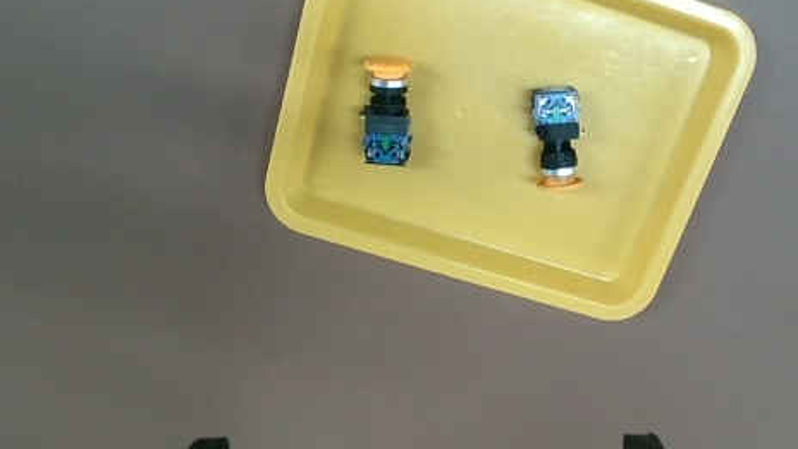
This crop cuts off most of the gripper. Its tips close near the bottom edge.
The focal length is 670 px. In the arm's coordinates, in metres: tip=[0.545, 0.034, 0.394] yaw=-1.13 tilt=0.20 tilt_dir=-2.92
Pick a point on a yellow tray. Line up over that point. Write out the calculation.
Yellow tray: at (496, 16)
Where the gripper would land: (473, 130)
Gap right in the picture: about 0.019 m
Gap up in the picture: about 0.089 m
Picture right, in the arm's axes = (cos(yaw), sin(yaw)) = (cos(-1.13), sin(-1.13)) = (0.427, -0.904)
Picture up, in the arm's axes = (-sin(yaw), cos(yaw)) = (0.904, 0.427)
Move = gap right * picture right + gap up * picture up = 0.019 * (0.427, -0.904) + 0.089 * (0.904, 0.427) = (0.089, 0.021) m
New position = tip + move = (0.545, 0.034) + (0.089, 0.021) = (0.634, 0.055) m
Length of the move = sqrt(0.089^2 + 0.021^2) = 0.091 m
Lined up already (within 0.02 m)? 0.091 >= 0.02, so no
